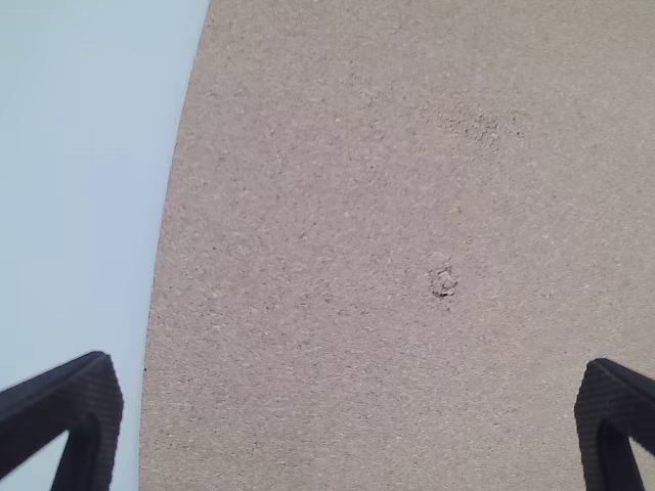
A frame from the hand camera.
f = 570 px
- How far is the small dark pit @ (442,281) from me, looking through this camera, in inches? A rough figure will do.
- The camera is separated from the small dark pit @ (442,281) by 9 in.
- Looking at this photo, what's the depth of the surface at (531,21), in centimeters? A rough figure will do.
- The camera sees the surface at (531,21) at a depth of 25 cm.
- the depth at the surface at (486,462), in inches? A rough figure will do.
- The depth of the surface at (486,462) is 10 in.
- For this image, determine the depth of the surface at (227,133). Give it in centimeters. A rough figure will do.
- The z-distance from the camera to the surface at (227,133) is 22 cm.
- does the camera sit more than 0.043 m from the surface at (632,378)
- Yes
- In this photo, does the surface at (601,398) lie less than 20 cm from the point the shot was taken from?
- Yes
